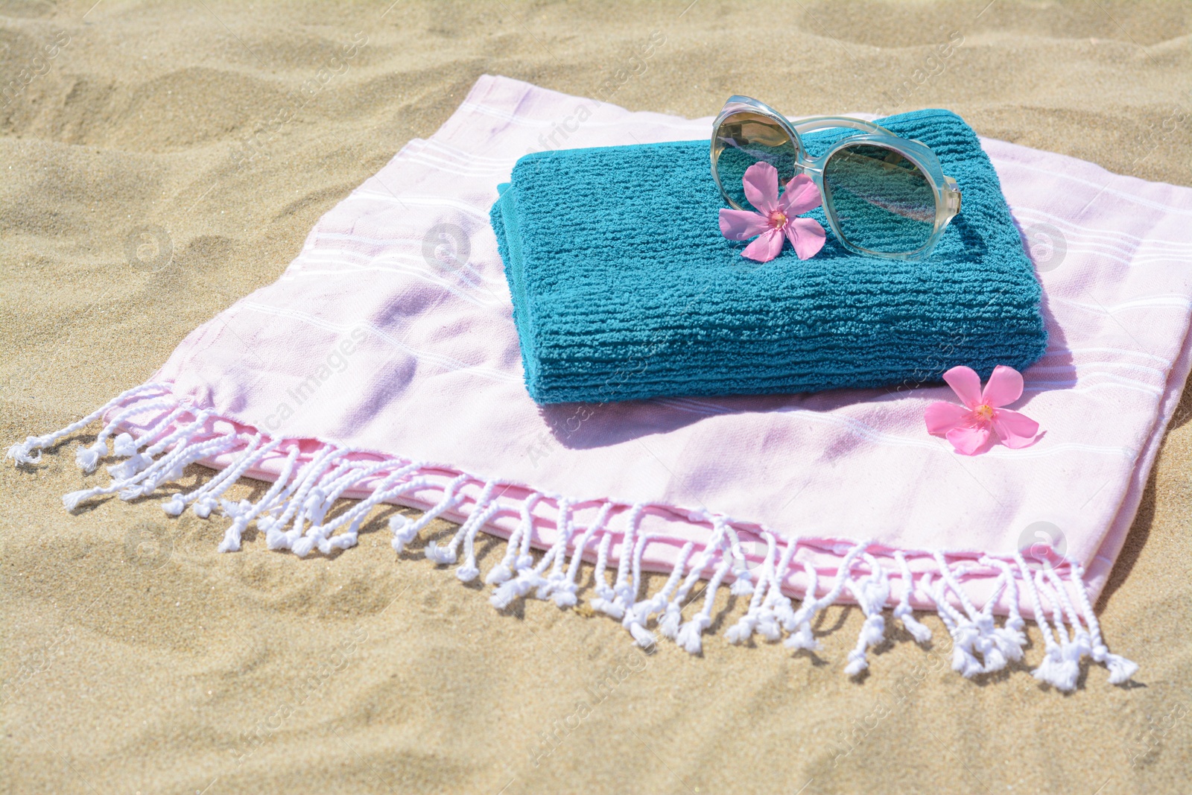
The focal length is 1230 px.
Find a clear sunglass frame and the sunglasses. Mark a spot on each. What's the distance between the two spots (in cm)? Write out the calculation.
Clear sunglass frame: at (818, 165), depth ≈ 68.2 cm
Sunglasses: at (845, 175), depth ≈ 67.3 cm
Gap in the image plane ≈ 1.5 cm
Depth gap = 68.2 − 67.3 = 0.9 cm
Straight-line distance = √(gap in the image plane² + depth gap²) = √(1.5² + 0.9²) = 1.7 cm
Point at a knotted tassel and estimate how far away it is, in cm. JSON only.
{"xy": [905, 603], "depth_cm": 59.5}
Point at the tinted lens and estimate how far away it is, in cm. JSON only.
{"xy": [880, 199], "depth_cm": 66.8}
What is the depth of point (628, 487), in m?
0.639
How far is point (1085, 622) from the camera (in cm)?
59.3
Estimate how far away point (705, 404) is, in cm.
68.2
